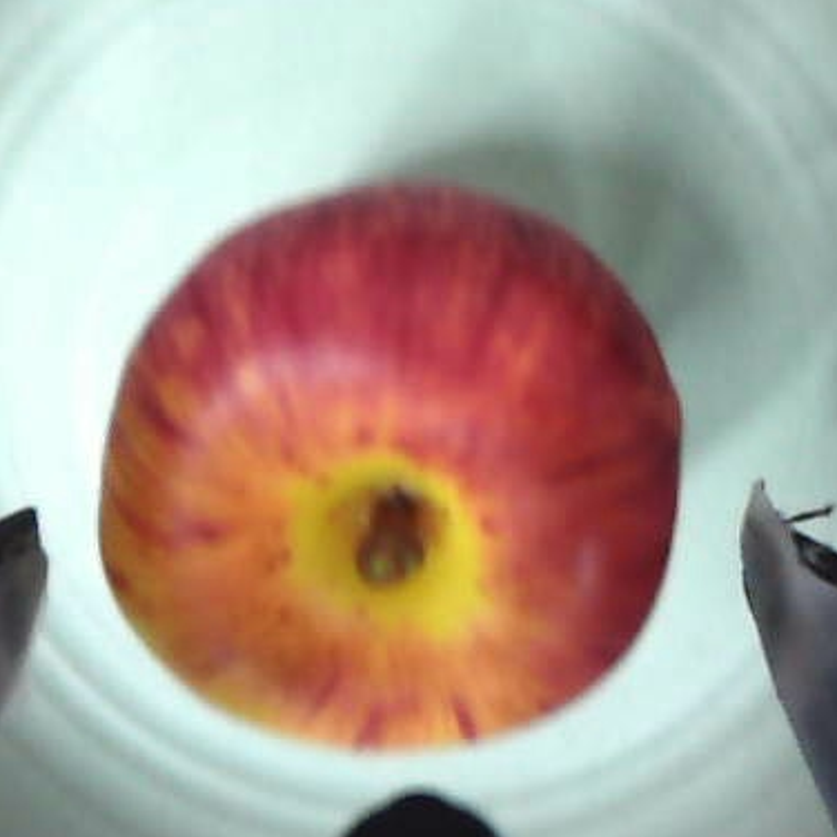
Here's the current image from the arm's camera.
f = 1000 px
**distance the plate at 666,30 and the apple at 390,493**
about 87 mm

**the apple broader than 100 mm
(yes/no)**
no

